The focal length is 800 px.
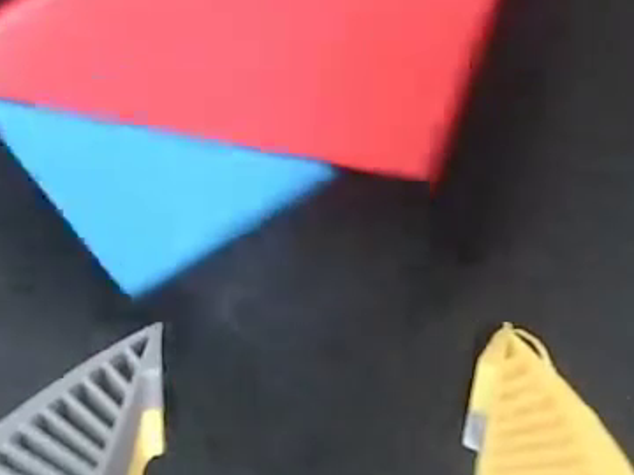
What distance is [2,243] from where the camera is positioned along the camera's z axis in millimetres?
115

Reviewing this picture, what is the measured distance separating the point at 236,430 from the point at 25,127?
0.070m

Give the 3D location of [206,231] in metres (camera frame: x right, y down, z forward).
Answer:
(-0.016, -0.001, 0.116)

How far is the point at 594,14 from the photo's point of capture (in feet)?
0.419

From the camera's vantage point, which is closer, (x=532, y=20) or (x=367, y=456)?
(x=532, y=20)

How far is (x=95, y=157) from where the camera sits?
10.6 centimetres

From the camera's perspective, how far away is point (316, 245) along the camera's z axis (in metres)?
0.131

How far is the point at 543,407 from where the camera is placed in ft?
0.377

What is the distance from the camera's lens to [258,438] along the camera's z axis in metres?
0.147

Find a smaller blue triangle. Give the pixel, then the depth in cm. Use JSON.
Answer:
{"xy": [155, 194], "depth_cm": 11.1}

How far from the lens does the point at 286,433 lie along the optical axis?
14.8 cm

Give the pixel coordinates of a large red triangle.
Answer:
[284, 11]

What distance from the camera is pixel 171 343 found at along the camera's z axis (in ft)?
0.432

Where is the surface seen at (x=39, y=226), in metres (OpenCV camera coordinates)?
(-0.041, -0.002, 0.116)

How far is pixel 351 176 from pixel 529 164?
0.030 meters

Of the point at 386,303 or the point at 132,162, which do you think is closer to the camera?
the point at 132,162

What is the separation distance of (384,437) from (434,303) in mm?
30

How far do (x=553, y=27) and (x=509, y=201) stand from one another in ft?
0.094

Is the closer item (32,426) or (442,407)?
(32,426)
